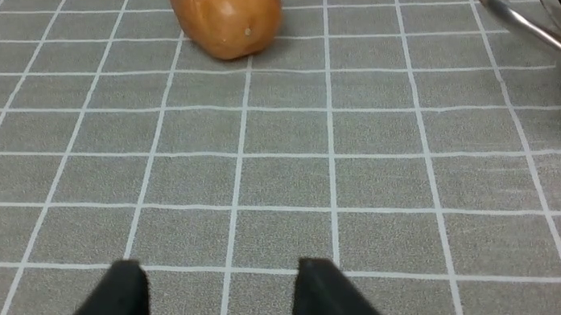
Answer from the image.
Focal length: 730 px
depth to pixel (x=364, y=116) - 0.39 meters
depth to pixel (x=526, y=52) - 0.44 meters
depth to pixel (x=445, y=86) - 0.41 meters
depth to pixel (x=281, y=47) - 0.45 meters
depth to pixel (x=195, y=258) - 0.32 meters
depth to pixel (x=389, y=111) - 0.40 meters
